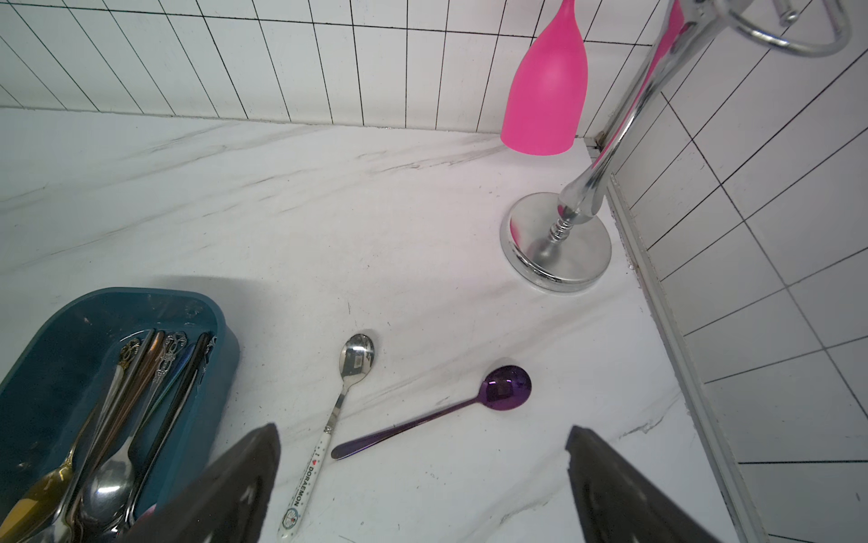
Q: Side of the large purple spoon near (504, 391) with respect to the end effector: left or right?
A: Right.
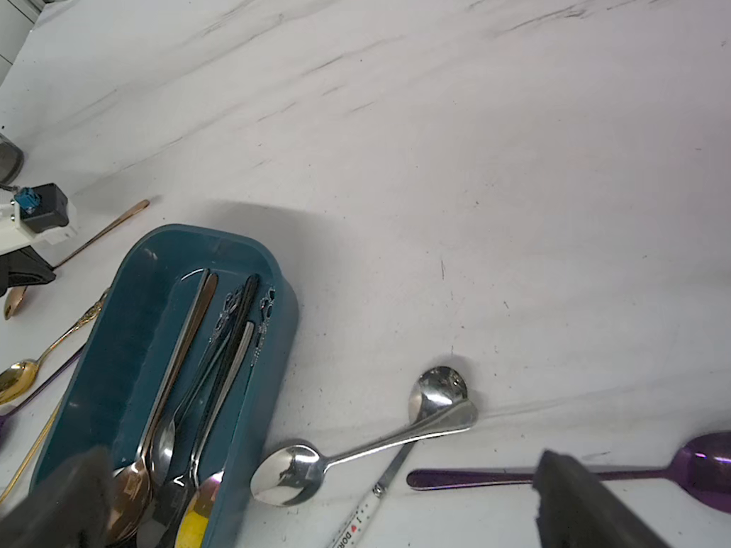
Q: Side of the spoon near (729, 467) with respect to the end effector: left or right?
A: Right.
